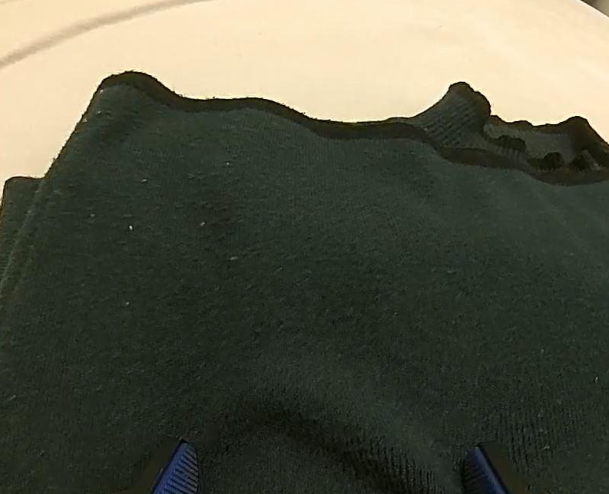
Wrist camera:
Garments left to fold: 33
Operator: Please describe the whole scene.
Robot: A dark green knitted item with wavy, darker edging fills most of the view, with small pale specks of lint on it. It lies on a smooth, cream-coloured surface. Two blue gripper fingertips show at the bottom of the picture.
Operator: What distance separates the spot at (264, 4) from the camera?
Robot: Close to 39.5 cm.
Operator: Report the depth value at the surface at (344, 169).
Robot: 16.6 cm from the camera.
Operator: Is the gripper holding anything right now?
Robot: It doesn't appear to be holding anything; its two blue-tipped fingers are apart, over the dark green fabric.
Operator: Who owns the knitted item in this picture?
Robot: I can't tell who owns it from the photo.
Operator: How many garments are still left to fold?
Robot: There are 33 garments left to fold.
